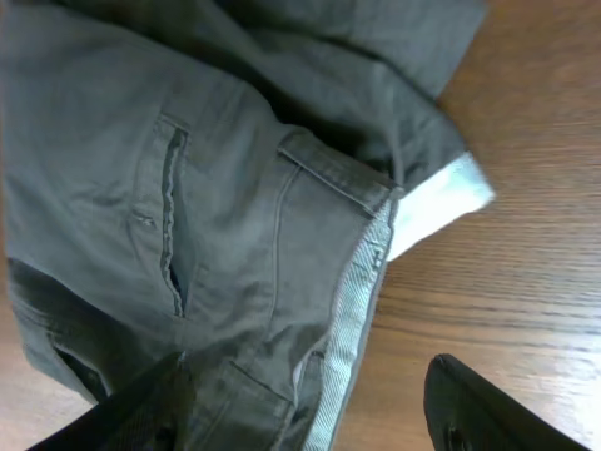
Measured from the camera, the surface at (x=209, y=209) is 21.1 cm away.
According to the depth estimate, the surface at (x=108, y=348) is 27.5 cm from the camera.
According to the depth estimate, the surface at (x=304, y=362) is 21.8 cm from the camera.
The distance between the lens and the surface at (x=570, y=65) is 17.2 cm.
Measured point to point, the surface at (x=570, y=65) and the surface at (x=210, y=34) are 17.4 cm apart.
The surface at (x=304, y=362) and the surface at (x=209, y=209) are 9.6 cm apart.
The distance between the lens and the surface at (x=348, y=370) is 21.3 cm.
